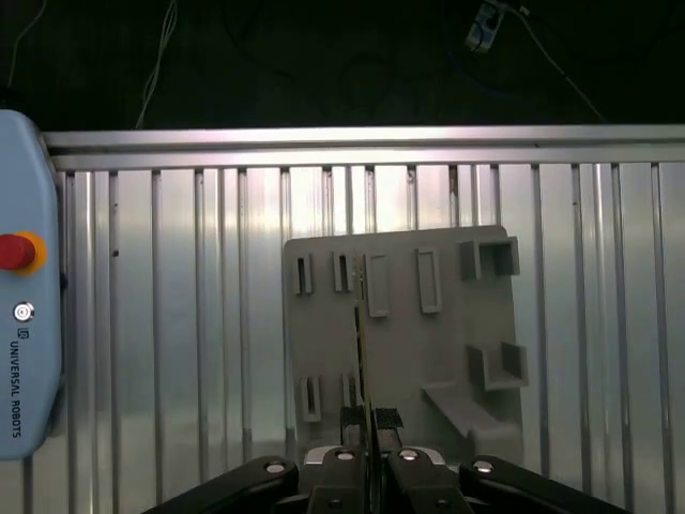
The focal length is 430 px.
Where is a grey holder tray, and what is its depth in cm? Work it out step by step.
Position in the image: (445, 358)
Edge pixels: (291, 357), (515, 343)
Size in pixels = sqrt((515 - 291)**2 + (357 - 343)**2) = 224 px
Physical size ~ 20.6 cm
Distance from the camera = focal length * physical size / size in pixels = 430 * 20.6 / 224 = 39.5 cm
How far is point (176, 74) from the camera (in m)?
1.211
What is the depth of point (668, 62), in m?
1.245
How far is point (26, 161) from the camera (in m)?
0.357
